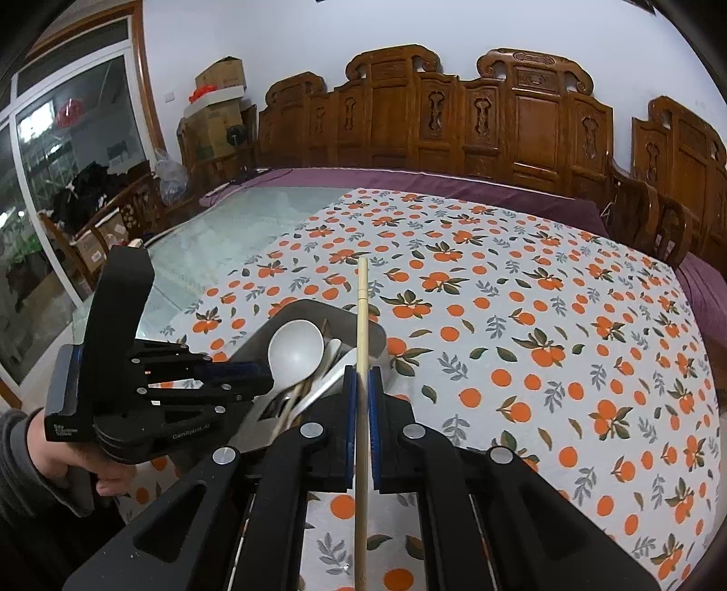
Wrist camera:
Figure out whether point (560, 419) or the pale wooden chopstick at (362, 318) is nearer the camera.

pale wooden chopstick at (362, 318)

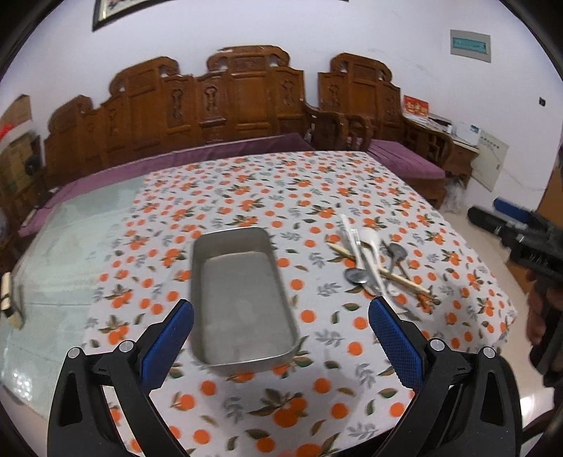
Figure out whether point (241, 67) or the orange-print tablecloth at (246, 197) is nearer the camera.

orange-print tablecloth at (246, 197)

